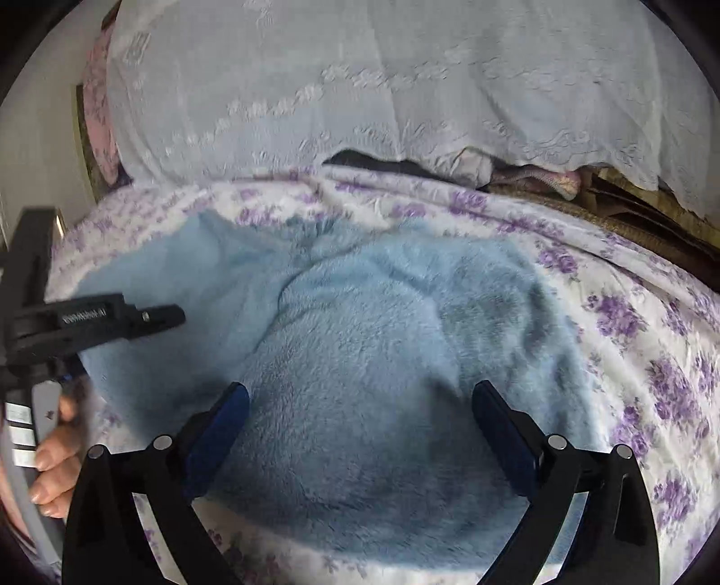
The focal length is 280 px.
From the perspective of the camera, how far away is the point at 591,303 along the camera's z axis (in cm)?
18.2

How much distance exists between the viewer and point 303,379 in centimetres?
13.4

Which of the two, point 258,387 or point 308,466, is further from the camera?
point 258,387

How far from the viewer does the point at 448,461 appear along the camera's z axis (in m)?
0.104

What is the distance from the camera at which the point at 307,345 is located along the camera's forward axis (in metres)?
0.147

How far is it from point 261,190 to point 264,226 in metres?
0.107

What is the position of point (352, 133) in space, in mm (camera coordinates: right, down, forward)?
(-17, -314, 433)

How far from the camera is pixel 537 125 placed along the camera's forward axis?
0.283 metres

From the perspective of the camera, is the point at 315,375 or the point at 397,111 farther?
the point at 397,111

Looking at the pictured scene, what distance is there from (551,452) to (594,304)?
0.196m

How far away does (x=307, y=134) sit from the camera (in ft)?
1.488

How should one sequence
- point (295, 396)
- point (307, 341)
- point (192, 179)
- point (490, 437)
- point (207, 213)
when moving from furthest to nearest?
point (192, 179) > point (207, 213) > point (307, 341) > point (295, 396) > point (490, 437)

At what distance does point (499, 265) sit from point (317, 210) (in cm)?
23.4

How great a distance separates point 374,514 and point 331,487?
22 millimetres

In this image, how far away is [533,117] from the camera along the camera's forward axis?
279 mm

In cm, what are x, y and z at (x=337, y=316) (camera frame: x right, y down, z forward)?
(-1.4, 0.6, 16.0)

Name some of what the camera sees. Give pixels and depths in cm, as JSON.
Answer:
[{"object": "blue fleece garment", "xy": [360, 360], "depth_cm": 14.1}]

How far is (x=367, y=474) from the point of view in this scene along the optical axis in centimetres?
10.3
